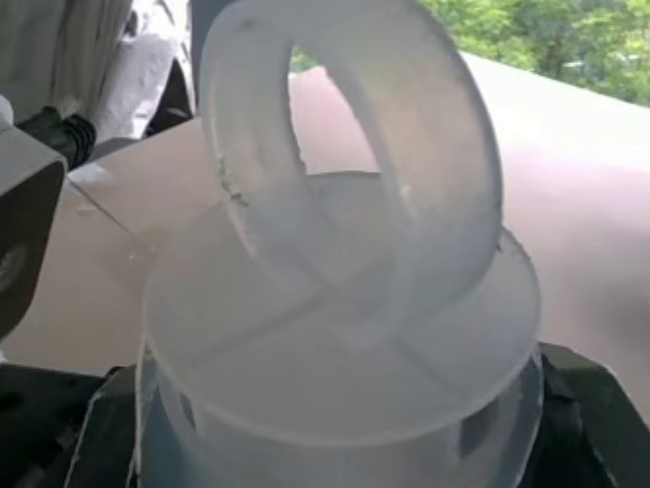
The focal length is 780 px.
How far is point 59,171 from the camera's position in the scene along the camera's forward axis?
0.420ft

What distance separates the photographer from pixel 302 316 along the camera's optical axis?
73 mm

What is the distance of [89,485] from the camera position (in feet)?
0.220

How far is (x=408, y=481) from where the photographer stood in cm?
6.9

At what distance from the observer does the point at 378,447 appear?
2.60 inches

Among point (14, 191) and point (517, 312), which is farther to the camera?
point (14, 191)

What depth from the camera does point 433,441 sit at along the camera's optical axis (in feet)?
0.224

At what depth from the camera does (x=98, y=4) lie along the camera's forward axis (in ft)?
3.612

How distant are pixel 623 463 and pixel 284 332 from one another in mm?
32

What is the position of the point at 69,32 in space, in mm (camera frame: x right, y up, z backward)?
(-368, 305, -1123)

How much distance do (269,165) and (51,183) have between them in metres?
0.065

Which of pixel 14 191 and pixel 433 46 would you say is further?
pixel 14 191

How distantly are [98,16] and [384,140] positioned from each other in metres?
1.129

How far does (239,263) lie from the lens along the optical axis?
7.9 centimetres

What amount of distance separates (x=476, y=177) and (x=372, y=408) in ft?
0.071

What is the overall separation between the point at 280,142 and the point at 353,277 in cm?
1.5

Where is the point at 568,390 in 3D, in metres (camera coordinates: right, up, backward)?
(0.024, -0.015, -0.078)

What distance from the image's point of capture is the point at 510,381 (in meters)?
0.069

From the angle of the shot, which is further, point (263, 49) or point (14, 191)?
point (14, 191)

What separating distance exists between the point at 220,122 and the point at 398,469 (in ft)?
0.120

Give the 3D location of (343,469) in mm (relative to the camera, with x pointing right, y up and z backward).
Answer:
(2, -20, -67)
